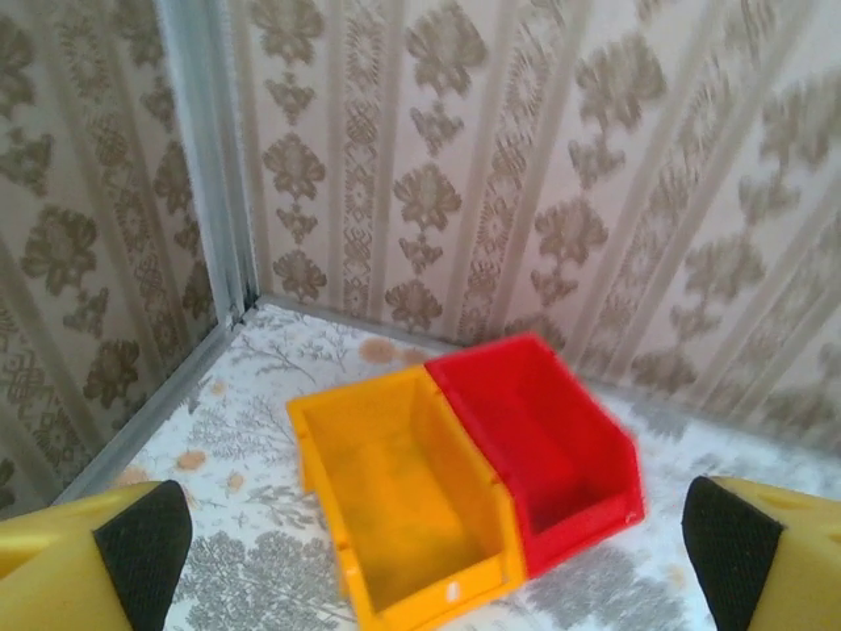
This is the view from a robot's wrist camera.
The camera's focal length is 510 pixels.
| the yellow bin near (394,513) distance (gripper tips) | 34.6 centimetres |
